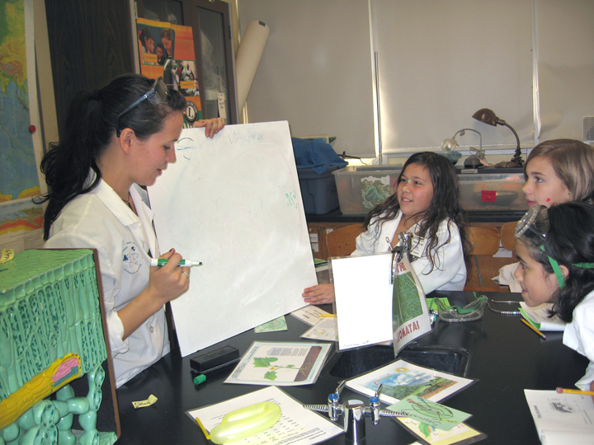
The whiteboard eraser located at (214, 359) or the plastic storage bin located at (364, 188), farther from camera?
Answer: plastic storage bin
Next: depth of the desk lamp located at (496, 122) minus depth of the green dry-erase marker located at (181, 263). Give it in m. Leave out the unit.
Answer: 1.55
Which one's further back, the plant diagram printout located at (407, 383) or the spot at (19, 134)?
Answer: spot at (19, 134)
Is the spot at (82, 147) in excess of 0.8 meters from the lens? (Y/N)
Answer: Y.
The plastic storage bin located at (364, 188) and the whiteboard eraser located at (214, 359): distance? Give it in m. Leave out the unit.
Answer: 1.51
Estimate depth: the spot at (117, 126). Give it in m. Leave out the unit.
Answer: 1.63
